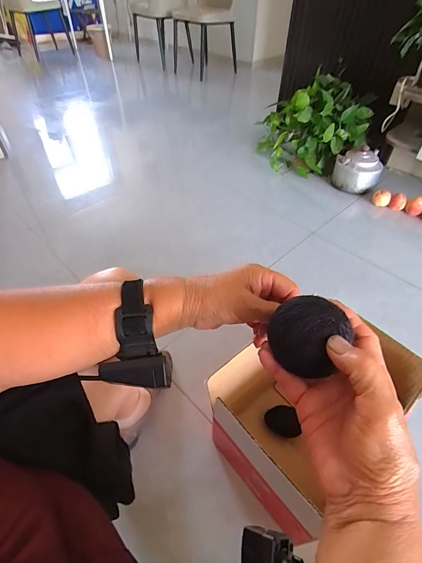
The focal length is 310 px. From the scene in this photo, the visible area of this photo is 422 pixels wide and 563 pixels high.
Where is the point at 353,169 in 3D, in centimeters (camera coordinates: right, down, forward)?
(63.5, -49.7, 136.5)

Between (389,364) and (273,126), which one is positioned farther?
(273,126)

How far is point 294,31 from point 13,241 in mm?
1968

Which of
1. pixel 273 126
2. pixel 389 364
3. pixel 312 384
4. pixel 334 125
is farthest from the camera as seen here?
pixel 273 126

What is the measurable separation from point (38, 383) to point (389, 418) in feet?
1.01

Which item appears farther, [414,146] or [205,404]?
[414,146]

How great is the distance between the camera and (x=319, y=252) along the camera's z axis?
1.17 metres

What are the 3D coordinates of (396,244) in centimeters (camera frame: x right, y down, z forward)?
(74.0, -14.9, 122.6)

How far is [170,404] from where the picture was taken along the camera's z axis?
2.469ft

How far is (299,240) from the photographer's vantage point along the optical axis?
1275 mm

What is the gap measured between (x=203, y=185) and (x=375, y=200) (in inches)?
41.22

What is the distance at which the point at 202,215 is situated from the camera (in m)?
1.89

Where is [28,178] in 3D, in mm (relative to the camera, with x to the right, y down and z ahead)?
(-1018, -574, 1712)

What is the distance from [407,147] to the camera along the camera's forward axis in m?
1.44

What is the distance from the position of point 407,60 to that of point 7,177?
2.04 meters

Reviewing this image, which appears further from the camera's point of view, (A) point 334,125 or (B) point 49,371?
(A) point 334,125

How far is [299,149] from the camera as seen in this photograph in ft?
4.90

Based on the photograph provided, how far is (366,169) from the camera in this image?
1.35 m

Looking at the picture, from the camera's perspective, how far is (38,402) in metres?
0.31

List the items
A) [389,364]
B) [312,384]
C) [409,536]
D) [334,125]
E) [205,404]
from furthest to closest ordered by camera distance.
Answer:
[334,125]
[205,404]
[389,364]
[312,384]
[409,536]

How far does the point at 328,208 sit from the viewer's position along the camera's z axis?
132.7cm

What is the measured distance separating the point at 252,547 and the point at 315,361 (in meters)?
0.13

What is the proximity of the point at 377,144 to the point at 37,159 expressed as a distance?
179.7 cm
